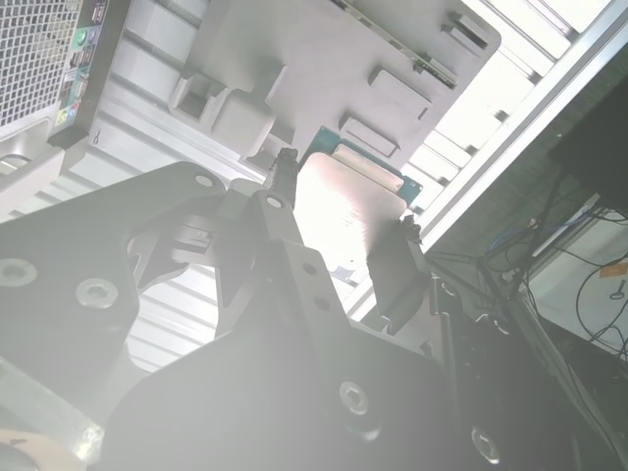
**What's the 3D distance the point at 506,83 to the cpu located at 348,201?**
Around 28.4 cm

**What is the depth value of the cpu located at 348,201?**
Around 14.2 cm

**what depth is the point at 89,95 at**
Around 33.6 cm

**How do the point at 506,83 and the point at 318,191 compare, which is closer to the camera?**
The point at 318,191

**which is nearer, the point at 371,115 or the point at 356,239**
The point at 356,239

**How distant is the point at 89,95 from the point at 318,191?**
Around 29.7 cm

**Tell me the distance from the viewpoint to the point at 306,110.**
Around 35.3 cm

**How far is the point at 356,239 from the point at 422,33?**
Around 24.6 cm

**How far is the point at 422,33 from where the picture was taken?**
Around 31.7 cm

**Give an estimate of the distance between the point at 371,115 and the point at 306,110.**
Around 5.9 cm

